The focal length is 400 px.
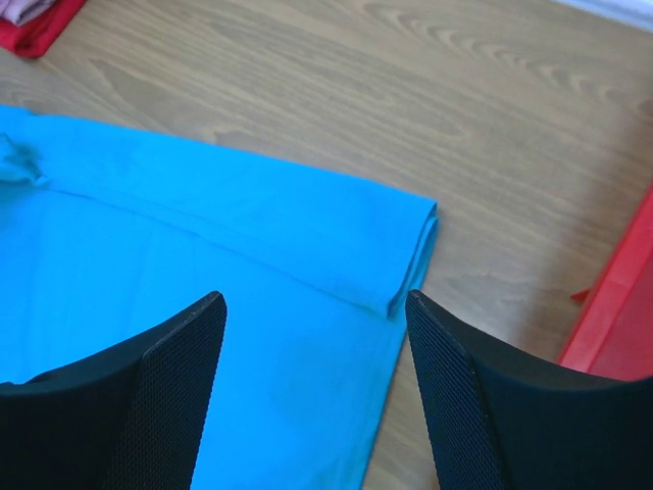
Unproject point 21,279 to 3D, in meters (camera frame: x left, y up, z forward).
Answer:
(0.292, -0.030, 0.376)

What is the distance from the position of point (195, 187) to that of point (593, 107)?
324 millimetres

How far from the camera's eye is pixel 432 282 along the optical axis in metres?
0.294

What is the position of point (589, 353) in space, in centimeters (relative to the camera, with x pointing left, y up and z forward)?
(-12.9, -5.3, 19.7)

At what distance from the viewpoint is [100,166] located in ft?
1.253

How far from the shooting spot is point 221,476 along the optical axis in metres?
0.292

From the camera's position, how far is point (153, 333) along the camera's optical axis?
0.105m

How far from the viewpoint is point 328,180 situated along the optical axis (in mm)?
326

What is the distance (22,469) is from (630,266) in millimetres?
243

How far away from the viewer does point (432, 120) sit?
1.059 ft

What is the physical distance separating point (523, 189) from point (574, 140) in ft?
0.174

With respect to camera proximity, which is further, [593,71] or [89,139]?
[89,139]

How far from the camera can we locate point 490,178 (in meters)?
0.302

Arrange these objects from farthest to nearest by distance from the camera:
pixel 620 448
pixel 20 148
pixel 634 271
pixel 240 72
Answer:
pixel 20 148 > pixel 240 72 > pixel 634 271 > pixel 620 448

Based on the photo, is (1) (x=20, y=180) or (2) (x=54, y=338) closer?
(2) (x=54, y=338)

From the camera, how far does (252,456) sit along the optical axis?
0.291 m

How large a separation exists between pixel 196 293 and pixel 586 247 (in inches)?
11.66

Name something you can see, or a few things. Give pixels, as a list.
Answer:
- narrow band (256, 230)
